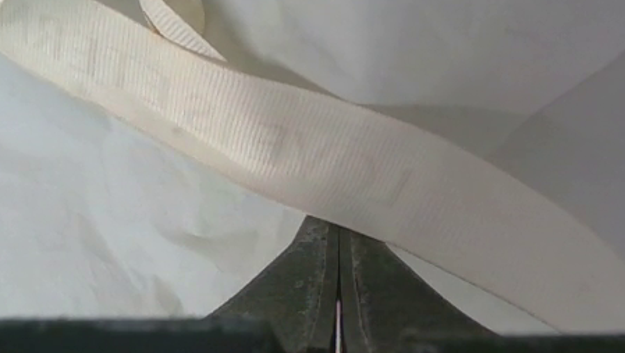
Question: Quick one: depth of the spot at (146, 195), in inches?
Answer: roughly 6.8 in

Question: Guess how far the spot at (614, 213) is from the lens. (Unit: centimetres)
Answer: roughly 12.6 cm

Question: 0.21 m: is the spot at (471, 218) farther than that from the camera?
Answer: no

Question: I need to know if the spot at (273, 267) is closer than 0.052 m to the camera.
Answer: no

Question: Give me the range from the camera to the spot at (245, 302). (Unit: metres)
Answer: roughly 0.086 m

